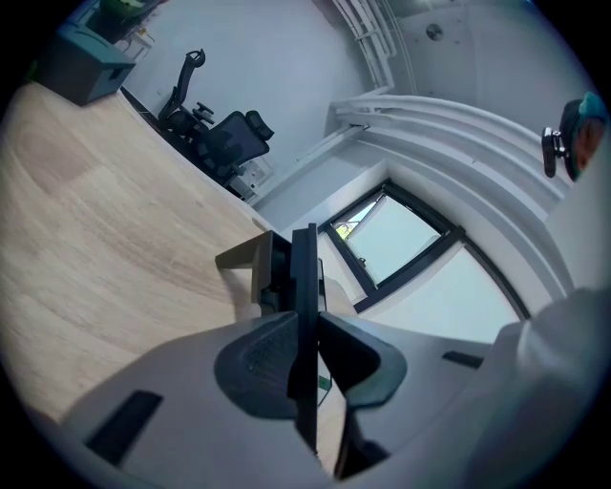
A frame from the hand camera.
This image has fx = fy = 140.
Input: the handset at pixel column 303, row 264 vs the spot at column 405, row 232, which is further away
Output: The spot at column 405, row 232
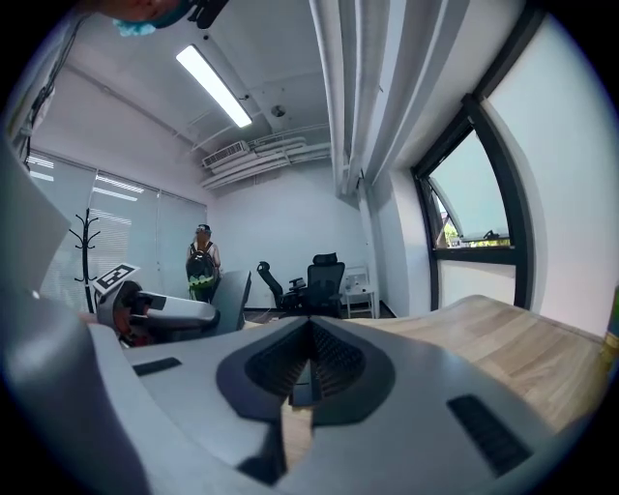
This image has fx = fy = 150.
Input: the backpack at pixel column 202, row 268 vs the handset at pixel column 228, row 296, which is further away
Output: The backpack
